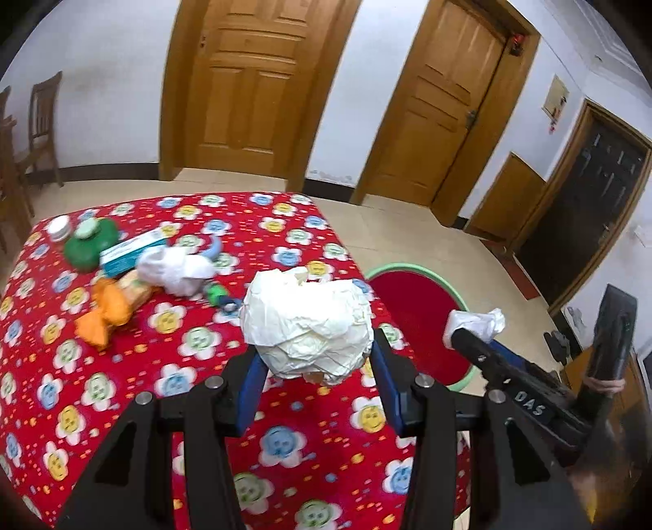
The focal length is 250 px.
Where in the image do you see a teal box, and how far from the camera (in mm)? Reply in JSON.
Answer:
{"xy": [131, 249], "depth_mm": 223}

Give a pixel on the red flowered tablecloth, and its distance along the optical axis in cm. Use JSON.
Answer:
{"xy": [135, 359], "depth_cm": 17.5}

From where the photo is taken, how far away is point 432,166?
1833 mm

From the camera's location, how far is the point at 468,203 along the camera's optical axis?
1.84 m

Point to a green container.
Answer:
[86,249]

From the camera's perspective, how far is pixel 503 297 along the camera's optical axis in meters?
1.51

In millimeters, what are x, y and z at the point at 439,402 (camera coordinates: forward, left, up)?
(63, -36, -41)

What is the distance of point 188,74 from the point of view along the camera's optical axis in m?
1.01

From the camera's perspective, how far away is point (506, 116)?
48.48 inches

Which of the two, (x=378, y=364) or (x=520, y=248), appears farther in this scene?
(x=520, y=248)

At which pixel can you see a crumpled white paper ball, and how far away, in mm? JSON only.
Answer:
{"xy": [306, 322], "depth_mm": 86}

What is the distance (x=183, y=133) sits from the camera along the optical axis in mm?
1313

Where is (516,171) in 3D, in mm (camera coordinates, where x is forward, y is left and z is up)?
(1563, -1671, 849)

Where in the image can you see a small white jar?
(59, 228)

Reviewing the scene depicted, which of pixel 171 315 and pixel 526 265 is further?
pixel 526 265

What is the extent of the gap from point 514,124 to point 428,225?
1187 millimetres

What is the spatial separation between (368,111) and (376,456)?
1.56 metres

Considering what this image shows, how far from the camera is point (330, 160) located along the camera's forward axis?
4.836 ft

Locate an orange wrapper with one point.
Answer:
[106,314]

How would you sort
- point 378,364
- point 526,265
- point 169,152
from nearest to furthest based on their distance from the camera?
point 378,364 → point 169,152 → point 526,265

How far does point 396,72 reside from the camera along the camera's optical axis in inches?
42.14

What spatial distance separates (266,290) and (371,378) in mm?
188

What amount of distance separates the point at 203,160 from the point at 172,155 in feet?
0.80
